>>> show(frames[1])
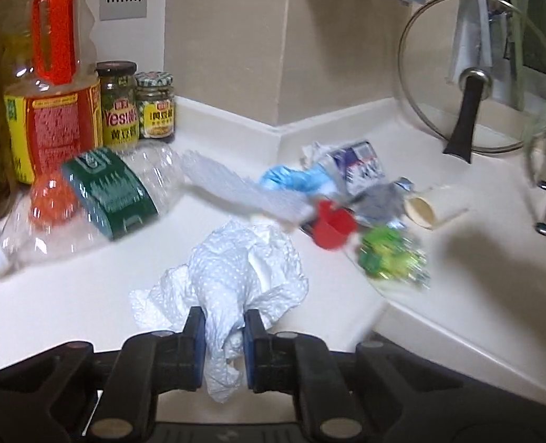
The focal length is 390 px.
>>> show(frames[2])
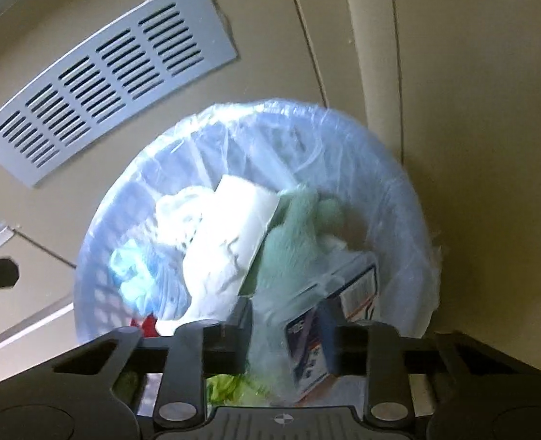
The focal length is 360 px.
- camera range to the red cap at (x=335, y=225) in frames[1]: 36.9 cm
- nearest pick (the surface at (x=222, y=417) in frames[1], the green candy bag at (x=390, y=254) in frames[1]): The surface at (x=222, y=417) in frames[1]
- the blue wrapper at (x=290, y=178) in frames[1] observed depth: 41.1 cm
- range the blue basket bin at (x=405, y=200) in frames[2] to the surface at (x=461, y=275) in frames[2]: 15.0 cm
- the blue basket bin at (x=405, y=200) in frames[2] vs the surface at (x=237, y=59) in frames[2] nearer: The blue basket bin at (x=405, y=200) in frames[2]
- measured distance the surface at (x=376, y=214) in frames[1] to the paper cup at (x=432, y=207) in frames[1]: 7.9 cm
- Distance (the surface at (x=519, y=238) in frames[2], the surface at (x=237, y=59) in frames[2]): 25.1 cm
